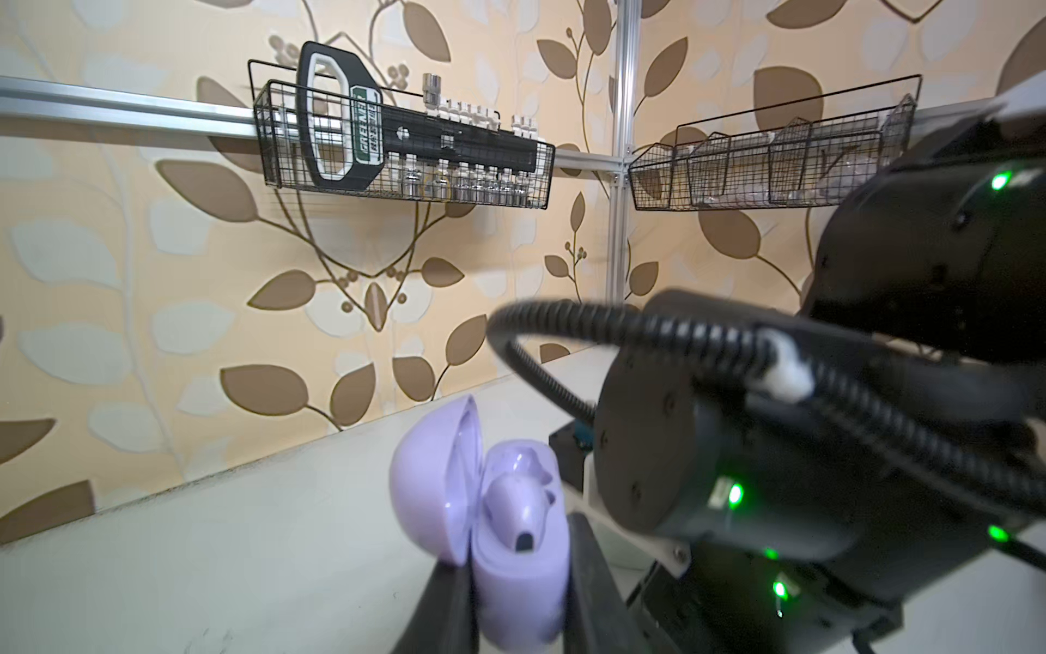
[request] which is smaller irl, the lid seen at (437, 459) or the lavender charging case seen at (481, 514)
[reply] The lid
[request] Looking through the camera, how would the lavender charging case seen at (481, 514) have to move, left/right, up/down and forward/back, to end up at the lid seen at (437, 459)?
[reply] Left 0.9 cm; up 1.1 cm; back 0.1 cm
